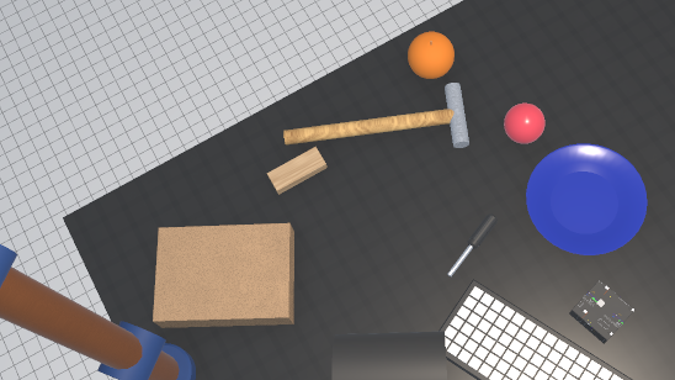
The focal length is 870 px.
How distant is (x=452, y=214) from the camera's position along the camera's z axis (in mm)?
1438

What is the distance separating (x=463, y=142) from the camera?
1.457 metres

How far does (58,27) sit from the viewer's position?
2434 mm

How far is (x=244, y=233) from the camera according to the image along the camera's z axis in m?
1.408

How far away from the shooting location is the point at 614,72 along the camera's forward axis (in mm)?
1498

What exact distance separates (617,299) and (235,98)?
49.69 inches

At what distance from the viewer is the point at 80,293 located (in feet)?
7.079

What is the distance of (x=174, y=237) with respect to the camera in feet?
4.652

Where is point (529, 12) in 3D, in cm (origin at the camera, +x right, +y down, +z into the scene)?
(33.9, -31.2, 155.4)

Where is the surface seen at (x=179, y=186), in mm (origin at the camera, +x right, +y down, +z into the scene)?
(-271, -5, 1506)

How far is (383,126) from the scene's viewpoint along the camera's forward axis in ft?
4.859

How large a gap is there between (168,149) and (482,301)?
3.794 feet

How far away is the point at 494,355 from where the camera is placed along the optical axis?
4.374 feet

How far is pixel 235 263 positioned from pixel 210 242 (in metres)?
0.057

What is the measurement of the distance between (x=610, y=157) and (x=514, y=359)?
37.1 centimetres

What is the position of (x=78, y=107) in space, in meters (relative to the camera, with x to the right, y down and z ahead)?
(-0.685, -0.216, 2.340)
